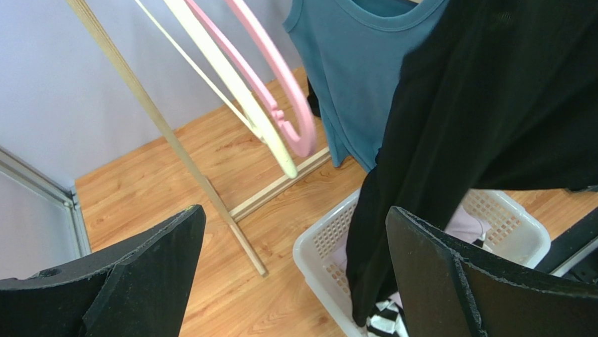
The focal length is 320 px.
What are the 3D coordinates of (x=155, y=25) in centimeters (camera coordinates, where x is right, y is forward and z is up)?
(-28.8, 64.5, 28.6)

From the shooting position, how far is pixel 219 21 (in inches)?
28.09

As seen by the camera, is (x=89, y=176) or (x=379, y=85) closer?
(x=379, y=85)

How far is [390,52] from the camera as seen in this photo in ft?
1.526

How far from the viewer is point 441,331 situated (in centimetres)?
9.1

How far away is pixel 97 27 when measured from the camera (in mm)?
284

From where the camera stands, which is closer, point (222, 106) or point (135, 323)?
point (135, 323)

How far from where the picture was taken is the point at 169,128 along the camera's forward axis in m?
0.408

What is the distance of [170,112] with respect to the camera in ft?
2.651

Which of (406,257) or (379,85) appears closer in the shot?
(406,257)

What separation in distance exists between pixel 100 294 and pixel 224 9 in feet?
2.440

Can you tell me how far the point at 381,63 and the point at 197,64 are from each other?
0.456m

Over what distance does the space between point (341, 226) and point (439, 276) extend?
50.7cm

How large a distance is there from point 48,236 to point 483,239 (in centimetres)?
87.2

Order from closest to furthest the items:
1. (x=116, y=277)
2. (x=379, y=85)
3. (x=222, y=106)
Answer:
(x=116, y=277)
(x=379, y=85)
(x=222, y=106)

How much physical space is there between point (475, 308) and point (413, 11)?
407mm

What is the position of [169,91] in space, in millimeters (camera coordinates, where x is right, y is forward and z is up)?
(-307, 765, 183)

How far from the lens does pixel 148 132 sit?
2.671ft

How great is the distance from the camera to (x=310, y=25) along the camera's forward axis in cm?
54.8

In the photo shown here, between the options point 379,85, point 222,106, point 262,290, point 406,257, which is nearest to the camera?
point 406,257

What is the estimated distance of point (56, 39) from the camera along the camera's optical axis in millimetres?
572

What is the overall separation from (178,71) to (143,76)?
0.250 ft

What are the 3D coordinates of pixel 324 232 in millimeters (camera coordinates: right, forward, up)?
(44, 570, -113)
